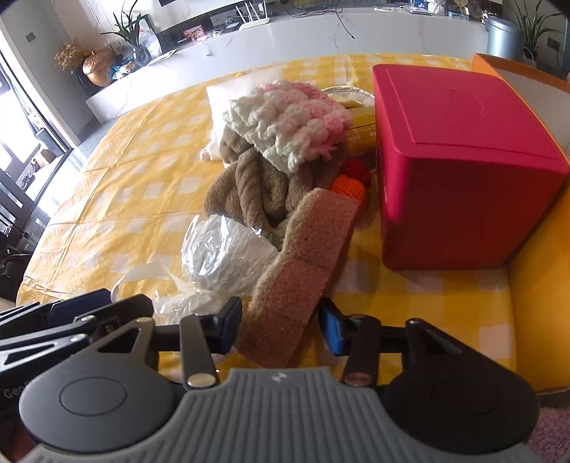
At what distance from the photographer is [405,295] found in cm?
18.7

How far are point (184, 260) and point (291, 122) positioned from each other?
12.7 cm

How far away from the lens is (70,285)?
0.29m

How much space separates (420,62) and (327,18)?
121.2 cm

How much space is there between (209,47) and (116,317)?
184.3 centimetres

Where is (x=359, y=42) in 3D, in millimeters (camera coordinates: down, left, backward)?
(-1196, -470, -1231)

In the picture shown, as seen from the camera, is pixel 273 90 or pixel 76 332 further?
pixel 273 90

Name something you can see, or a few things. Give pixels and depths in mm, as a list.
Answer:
- bag (221,253): 176 mm
- sponge (299,264): 148 mm

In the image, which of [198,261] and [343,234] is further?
[198,261]

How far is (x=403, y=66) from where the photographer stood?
15.7 cm

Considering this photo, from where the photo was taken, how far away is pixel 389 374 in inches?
6.26

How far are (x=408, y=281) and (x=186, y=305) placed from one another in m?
0.16

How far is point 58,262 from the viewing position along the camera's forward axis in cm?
32.5

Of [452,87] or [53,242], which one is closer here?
[452,87]

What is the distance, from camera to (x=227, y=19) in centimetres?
135.7

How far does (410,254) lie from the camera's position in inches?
6.97

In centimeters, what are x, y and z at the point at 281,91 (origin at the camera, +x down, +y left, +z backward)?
(-11.7, 0.0, -18.7)

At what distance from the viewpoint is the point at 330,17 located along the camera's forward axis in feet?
3.69
